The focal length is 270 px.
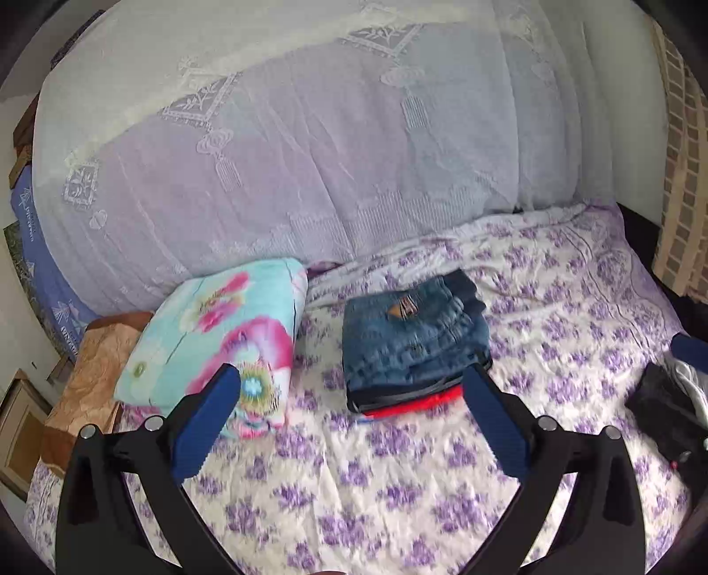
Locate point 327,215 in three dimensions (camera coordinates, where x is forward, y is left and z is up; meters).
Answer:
(0.648, 0.055, 0.184)

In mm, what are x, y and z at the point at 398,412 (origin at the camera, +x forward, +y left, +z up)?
(410, -80, -200)

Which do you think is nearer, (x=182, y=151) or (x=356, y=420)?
(x=356, y=420)

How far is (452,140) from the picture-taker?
0.51 m

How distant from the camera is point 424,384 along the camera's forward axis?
385 millimetres

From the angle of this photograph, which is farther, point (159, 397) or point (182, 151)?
point (182, 151)

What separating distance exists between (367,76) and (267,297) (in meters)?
0.54

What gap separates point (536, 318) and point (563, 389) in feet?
0.62

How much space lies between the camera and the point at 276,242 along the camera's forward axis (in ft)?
2.21

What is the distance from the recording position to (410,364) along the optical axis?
38.5 cm

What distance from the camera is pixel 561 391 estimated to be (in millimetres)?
353

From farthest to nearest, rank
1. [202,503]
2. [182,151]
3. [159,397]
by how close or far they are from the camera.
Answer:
[182,151]
[159,397]
[202,503]

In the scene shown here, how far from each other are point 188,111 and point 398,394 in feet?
2.43

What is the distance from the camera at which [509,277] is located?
0.56 m

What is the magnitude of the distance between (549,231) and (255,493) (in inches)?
33.76

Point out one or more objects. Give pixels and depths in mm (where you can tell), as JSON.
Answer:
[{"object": "floral bed sheet", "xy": [398, 487], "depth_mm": 314}, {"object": "white lace cover", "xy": [310, 155]}, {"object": "folded blue jeans", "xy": [412, 336], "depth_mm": 385}, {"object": "brick-patterned wall", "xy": [682, 177]}]

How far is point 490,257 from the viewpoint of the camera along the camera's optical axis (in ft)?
1.87

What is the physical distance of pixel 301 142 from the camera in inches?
21.32
